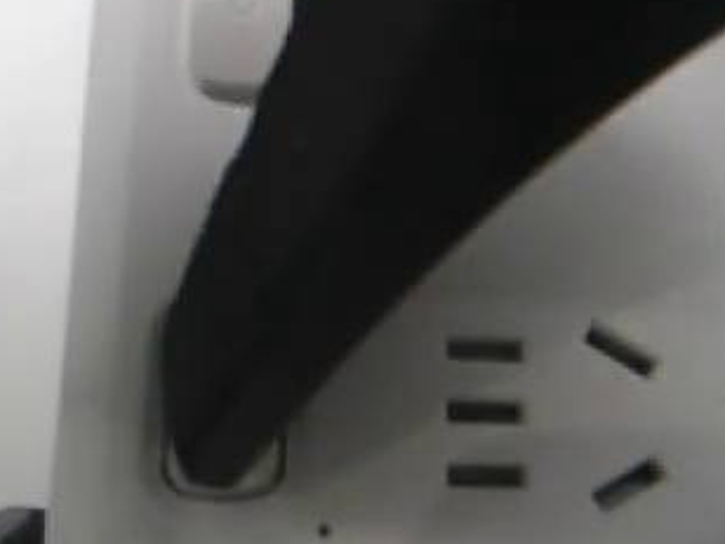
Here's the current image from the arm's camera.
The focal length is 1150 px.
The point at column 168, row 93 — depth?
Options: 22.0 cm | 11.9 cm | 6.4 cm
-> 11.9 cm
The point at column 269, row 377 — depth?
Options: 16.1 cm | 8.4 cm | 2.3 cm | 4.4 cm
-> 8.4 cm
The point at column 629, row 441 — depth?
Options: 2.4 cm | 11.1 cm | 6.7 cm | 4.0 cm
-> 11.1 cm
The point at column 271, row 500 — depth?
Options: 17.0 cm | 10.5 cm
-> 10.5 cm
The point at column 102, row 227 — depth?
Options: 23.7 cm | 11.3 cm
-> 11.3 cm
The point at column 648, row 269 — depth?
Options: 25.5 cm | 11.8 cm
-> 11.8 cm
